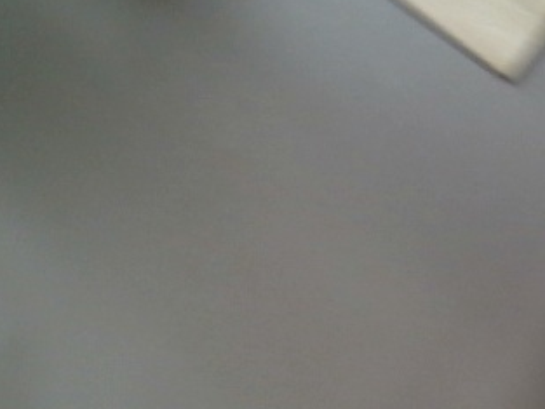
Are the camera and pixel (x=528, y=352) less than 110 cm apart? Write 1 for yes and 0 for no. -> 1
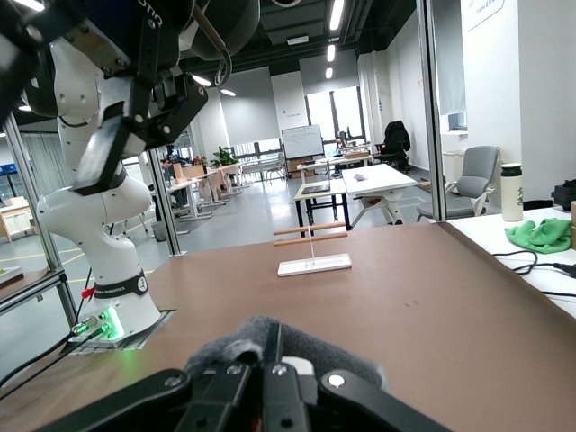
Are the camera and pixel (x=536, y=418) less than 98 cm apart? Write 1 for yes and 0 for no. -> 1
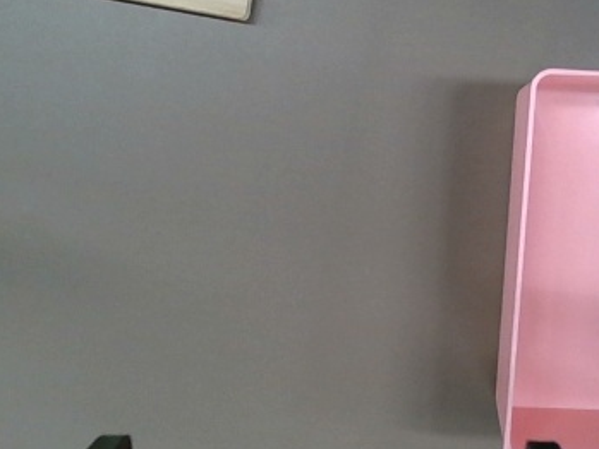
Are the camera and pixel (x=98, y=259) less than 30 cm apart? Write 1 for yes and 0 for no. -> 0
